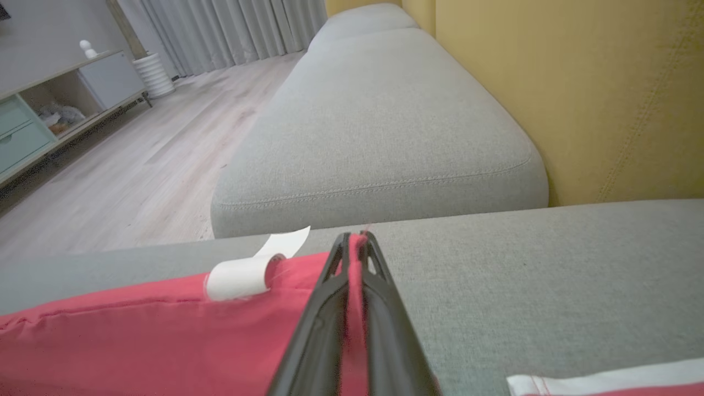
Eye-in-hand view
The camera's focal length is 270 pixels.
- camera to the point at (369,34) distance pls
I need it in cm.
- Around 108.6 cm.
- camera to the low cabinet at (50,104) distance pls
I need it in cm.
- Around 181.4 cm.
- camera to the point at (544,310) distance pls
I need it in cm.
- Around 18.4 cm.
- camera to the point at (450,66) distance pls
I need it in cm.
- Around 66.4 cm.
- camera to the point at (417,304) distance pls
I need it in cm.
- Around 20.3 cm.
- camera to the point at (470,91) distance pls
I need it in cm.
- Around 53.4 cm.
